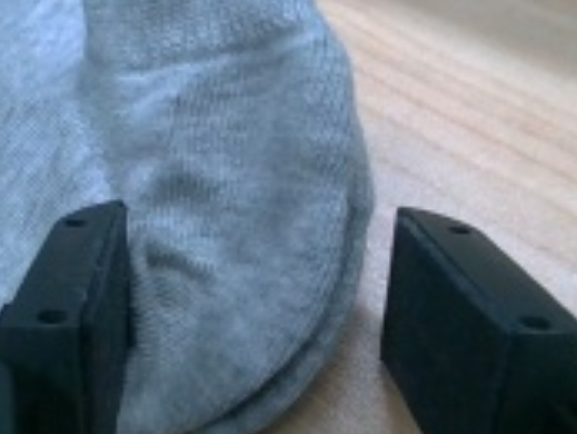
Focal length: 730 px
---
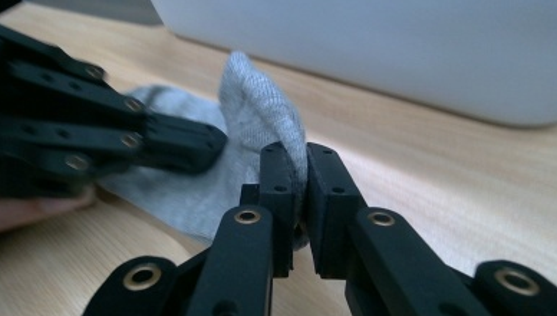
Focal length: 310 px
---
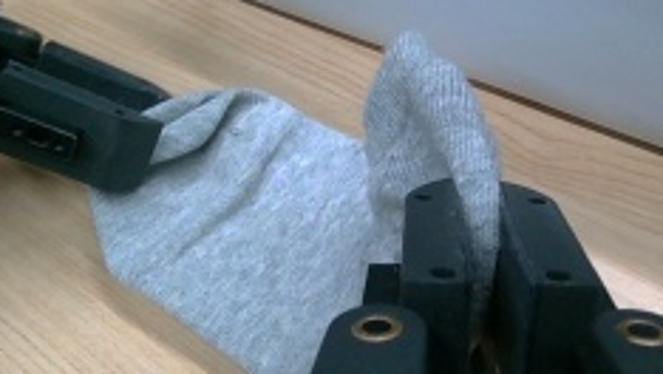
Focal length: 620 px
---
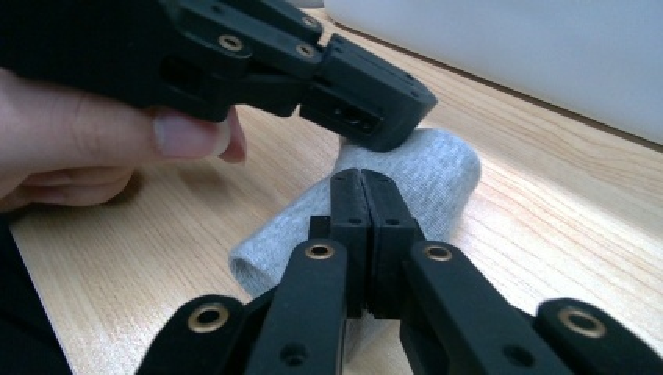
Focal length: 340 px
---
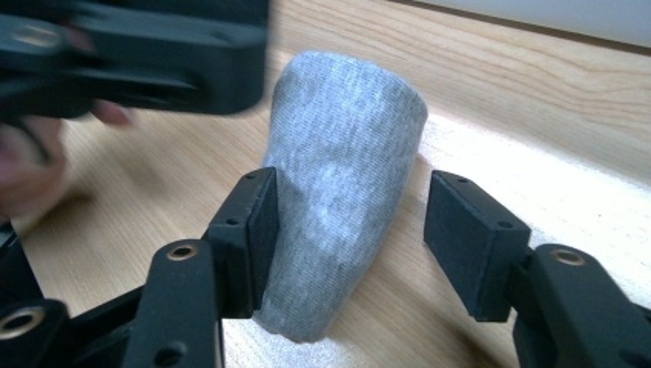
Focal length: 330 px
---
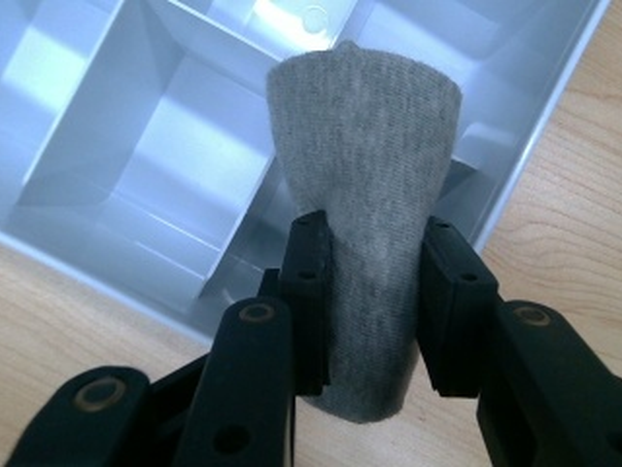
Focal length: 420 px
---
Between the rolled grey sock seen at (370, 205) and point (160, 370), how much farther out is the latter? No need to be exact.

105 millimetres

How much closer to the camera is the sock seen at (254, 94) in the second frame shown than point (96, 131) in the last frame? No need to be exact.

43 millimetres

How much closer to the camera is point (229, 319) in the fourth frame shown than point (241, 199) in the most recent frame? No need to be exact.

129 millimetres

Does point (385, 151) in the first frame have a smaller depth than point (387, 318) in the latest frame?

no

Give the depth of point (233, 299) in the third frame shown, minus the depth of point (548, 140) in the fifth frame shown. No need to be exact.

64 millimetres

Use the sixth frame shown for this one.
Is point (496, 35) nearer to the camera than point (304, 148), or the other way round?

point (304, 148)

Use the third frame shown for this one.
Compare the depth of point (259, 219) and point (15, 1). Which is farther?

point (15, 1)

